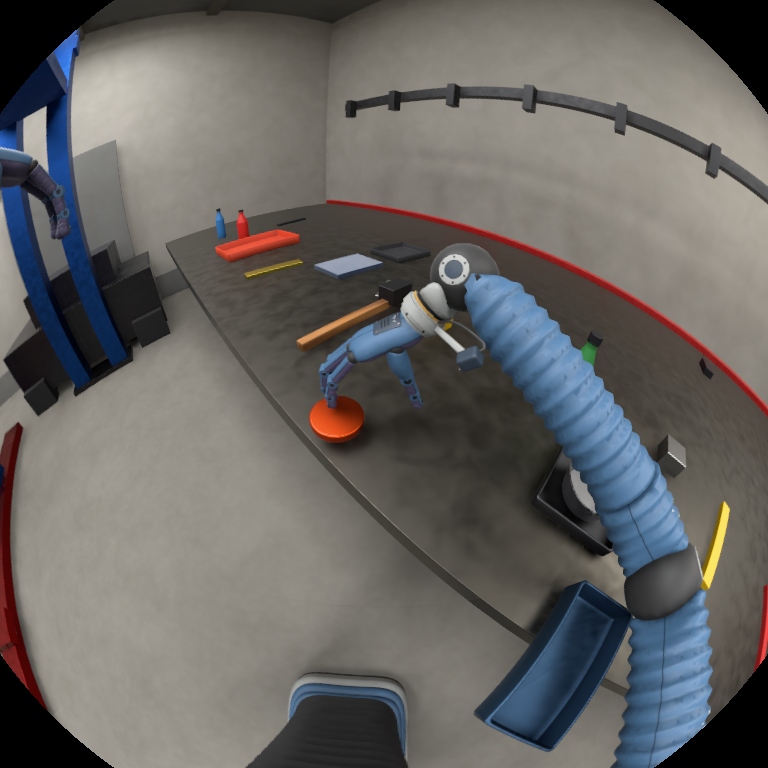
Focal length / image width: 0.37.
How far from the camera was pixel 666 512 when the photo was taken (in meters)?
0.168

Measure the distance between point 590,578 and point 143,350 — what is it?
3.392 meters

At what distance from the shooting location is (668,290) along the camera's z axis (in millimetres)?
1461

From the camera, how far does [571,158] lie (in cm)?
153.9

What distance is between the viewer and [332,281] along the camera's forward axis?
0.926m

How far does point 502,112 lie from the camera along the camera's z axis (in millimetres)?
1671

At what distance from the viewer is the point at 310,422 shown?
1.410 feet

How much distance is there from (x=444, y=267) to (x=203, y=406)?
76.69 inches

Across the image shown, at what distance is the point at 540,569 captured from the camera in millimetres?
294

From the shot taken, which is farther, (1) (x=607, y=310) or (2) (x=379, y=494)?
(1) (x=607, y=310)

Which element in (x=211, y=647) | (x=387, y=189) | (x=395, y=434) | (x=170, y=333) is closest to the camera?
(x=395, y=434)

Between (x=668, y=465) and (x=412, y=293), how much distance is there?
66.8cm

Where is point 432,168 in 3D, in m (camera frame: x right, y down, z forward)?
(0.563, -2.502, 2.590)

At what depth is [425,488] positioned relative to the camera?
1.300ft

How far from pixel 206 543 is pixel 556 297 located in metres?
1.973

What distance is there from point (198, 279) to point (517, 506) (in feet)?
4.398

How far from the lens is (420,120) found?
227.8 cm

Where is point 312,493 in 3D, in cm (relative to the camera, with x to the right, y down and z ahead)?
(-36.2, 55.5, 133.1)

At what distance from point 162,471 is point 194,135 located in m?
3.996

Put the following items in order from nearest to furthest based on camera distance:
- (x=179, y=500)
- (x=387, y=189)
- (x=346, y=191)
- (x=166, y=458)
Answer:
(x=179, y=500)
(x=166, y=458)
(x=387, y=189)
(x=346, y=191)

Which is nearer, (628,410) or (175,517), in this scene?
(628,410)

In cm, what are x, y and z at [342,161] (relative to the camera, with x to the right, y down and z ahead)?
(-64.3, -345.0, 340.9)

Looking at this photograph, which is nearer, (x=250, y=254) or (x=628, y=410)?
(x=628, y=410)
